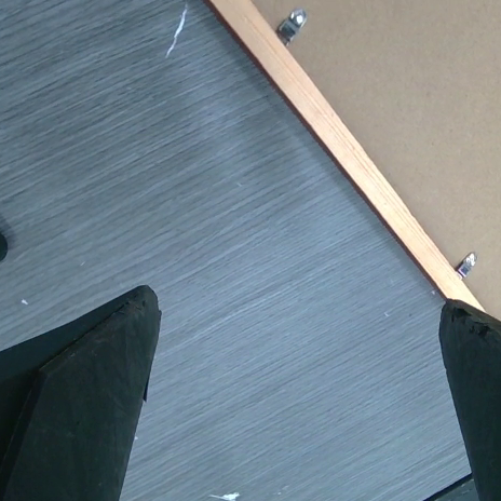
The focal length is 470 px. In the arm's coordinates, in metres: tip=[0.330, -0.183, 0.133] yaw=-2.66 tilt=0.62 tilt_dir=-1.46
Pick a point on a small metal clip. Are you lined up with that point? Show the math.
Small metal clip: pixel (288, 27)
Spot straight below the gripper: (248, 218)
Gap right in the image ≈ 0.022 m
Gap up in the image ≈ 0.098 m
Image right, in the arm's axes = (cos(yaw), sin(yaw)) = (cos(-2.66), sin(-2.66)) = (-0.886, -0.463)
Image up, in the arm's axes = (-sin(yaw), cos(yaw)) = (0.463, -0.886)
Move = gap right × image right + gap up × image up = 0.022 × (-0.886, -0.463) + 0.098 × (0.463, -0.886) = (0.026, -0.097) m
New position = tip + move = (0.330, -0.183) + (0.026, -0.097) = (0.356, -0.280) m
Length of the move = √(0.026² + (-0.097)²) = 0.100 m
Lined up (within 0.02 m)? 0.100 ≥ 0.02, so no
